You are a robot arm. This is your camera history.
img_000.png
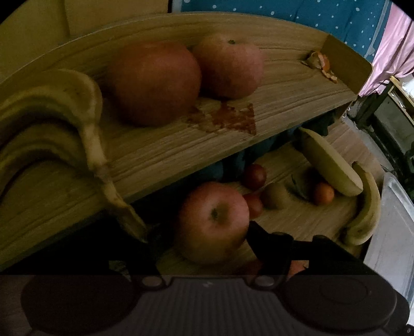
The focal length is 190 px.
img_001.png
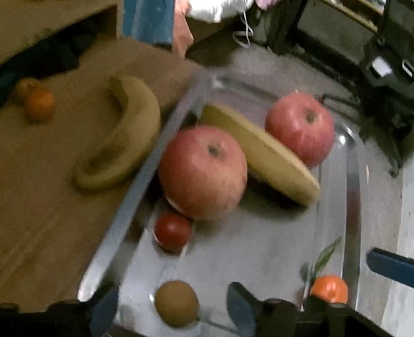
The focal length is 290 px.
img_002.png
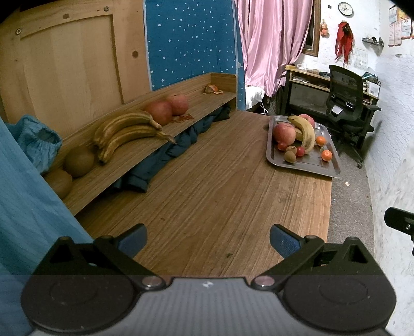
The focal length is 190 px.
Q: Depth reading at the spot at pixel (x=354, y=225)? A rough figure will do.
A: 42 in
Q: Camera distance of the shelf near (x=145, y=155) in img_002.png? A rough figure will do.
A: 14 in
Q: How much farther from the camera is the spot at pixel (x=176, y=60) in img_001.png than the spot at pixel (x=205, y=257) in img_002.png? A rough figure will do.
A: 3 in
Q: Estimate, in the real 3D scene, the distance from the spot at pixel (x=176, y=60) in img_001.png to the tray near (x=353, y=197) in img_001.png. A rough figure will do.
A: 10 in
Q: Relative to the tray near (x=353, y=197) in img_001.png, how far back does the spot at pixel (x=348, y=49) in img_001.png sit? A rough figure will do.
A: 67 in
